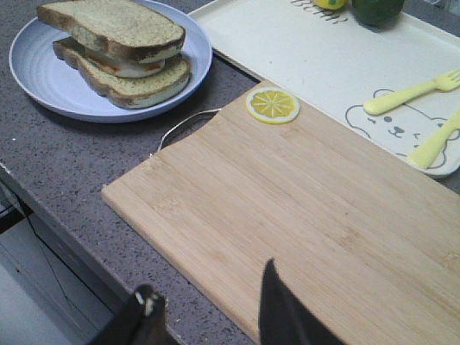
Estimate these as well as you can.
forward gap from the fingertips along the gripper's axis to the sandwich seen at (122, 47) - 353 mm.
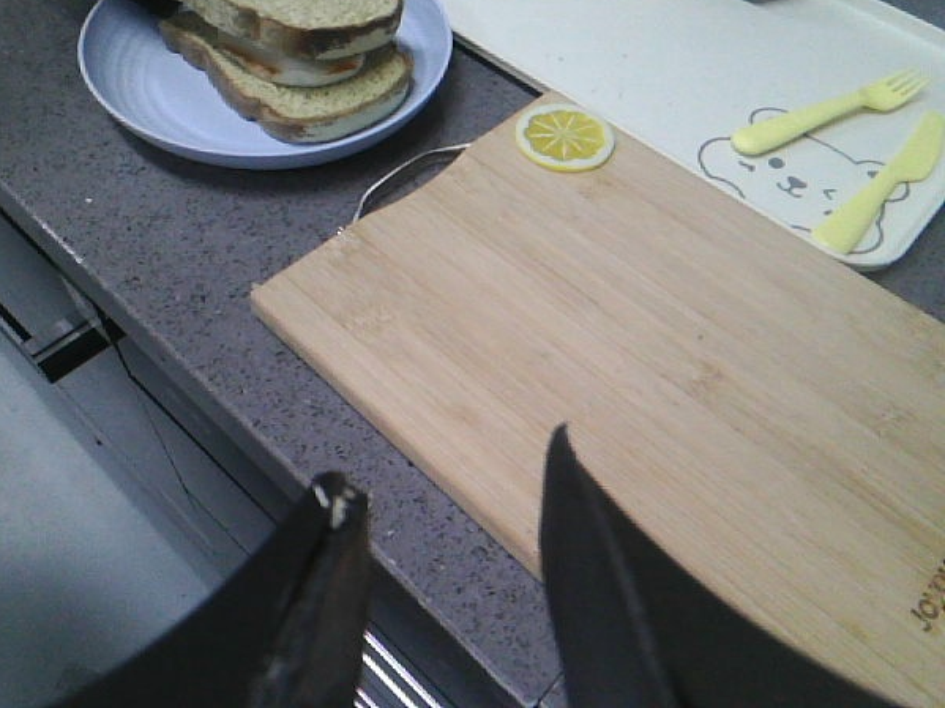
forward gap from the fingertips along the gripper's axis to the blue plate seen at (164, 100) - 398 mm.
